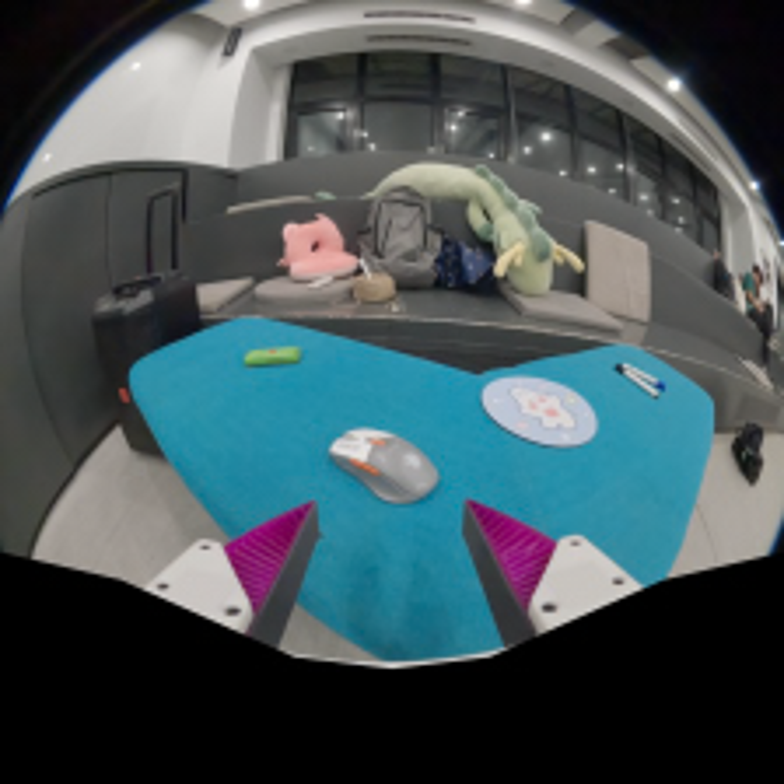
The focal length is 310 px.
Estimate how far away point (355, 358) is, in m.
0.606
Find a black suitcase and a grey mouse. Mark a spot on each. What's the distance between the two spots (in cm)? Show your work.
Black suitcase: pixel (141, 316), depth ≈ 58.9 cm
Grey mouse: pixel (390, 467), depth ≈ 30.4 cm
Difference in the image plane ≈ 72.3 cm
Depth difference = 58.9 - 30.4 = 28.5 cm
Straight-line distance = √(difference in the image plane² + depth difference²) = √(72.3² + 28.5²) = 77.7 cm
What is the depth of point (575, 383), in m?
0.541
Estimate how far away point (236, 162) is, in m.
1.521
